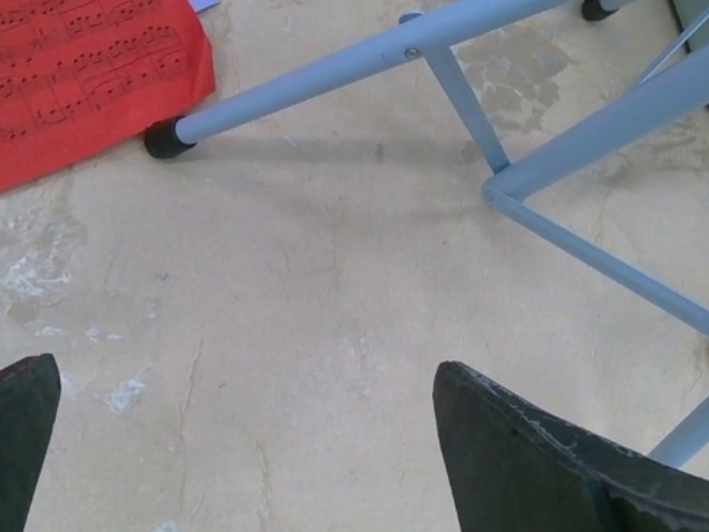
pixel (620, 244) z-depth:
417 millimetres
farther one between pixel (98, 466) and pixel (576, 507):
pixel (98, 466)
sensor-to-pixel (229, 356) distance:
314 millimetres
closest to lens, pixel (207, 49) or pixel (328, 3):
pixel (207, 49)
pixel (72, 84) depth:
309 millimetres
